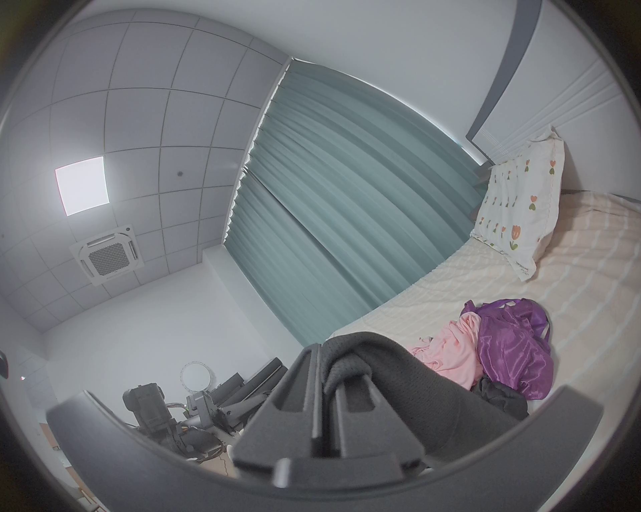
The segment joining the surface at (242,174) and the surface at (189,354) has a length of 3.0 m.
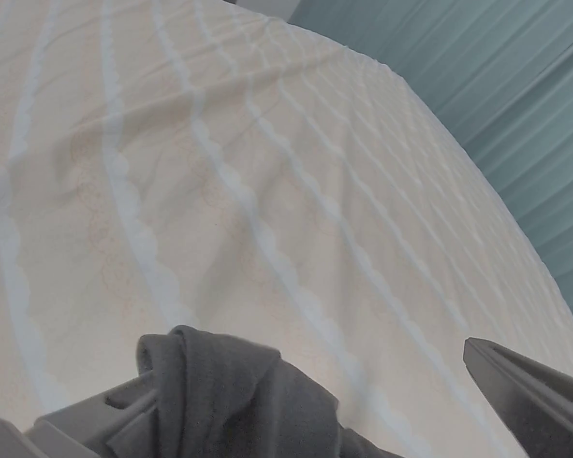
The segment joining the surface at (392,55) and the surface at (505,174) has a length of 1.0 m.
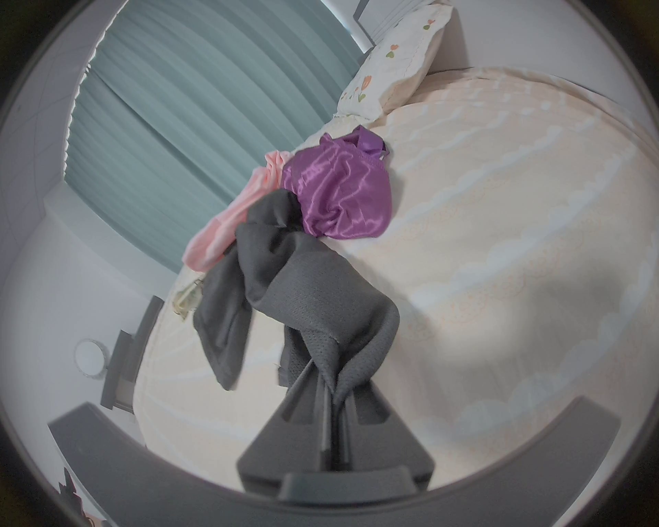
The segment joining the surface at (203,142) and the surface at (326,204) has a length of 1.7 m.
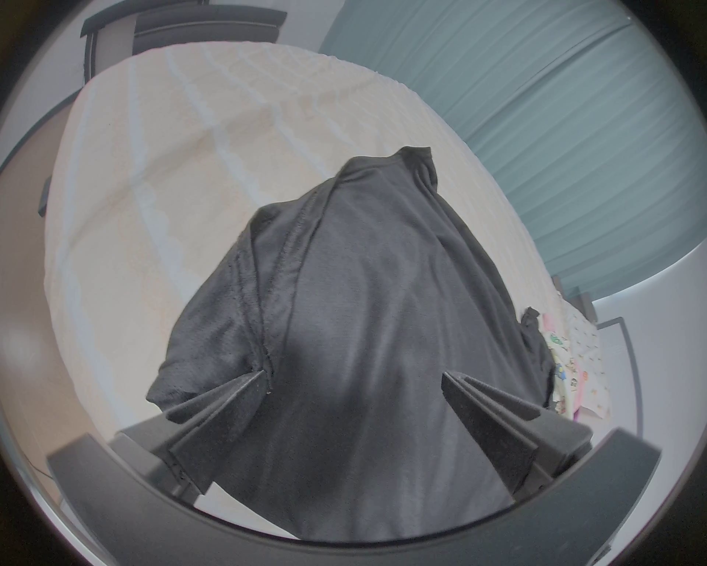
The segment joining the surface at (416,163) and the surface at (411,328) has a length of 0.2 m.
